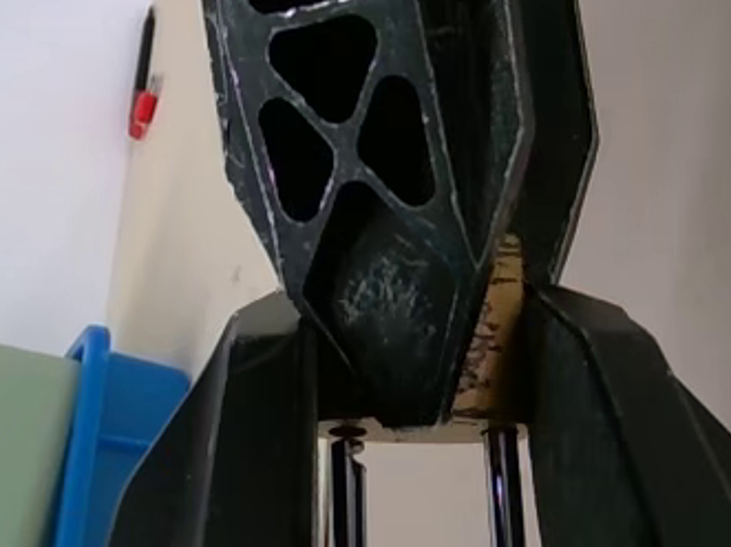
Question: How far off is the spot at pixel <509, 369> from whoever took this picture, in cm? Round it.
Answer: 9

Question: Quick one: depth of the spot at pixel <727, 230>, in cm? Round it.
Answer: 18

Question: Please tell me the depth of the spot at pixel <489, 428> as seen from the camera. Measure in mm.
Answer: 88

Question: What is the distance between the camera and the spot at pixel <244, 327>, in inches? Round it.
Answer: 3

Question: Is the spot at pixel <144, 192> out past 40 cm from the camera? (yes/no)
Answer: yes

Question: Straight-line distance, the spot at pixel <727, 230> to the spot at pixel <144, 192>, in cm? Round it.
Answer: 55

